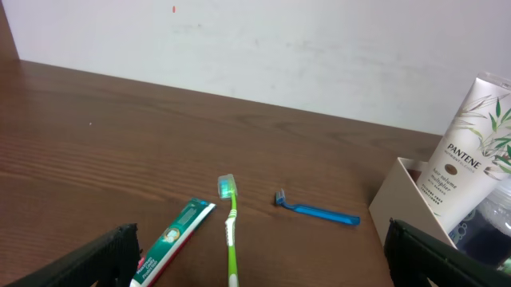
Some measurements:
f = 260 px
Between the claim that the toothpaste @ <172, 242> is further left than the Pantene tube @ <467, 160> and the claim that the Pantene tube @ <467, 160> is further left than the toothpaste @ <172, 242>, which is correct, the first claim or the second claim?

the first claim

If the toothpaste @ <172, 242> were knocked directly away from the Pantene tube @ <467, 160>, would it slide toward the left or right edge of the picture?

left

If this image loads line by line from the top down, which of the Pantene tube @ <467, 160> or the toothpaste @ <172, 242> appears on screen first?

the Pantene tube

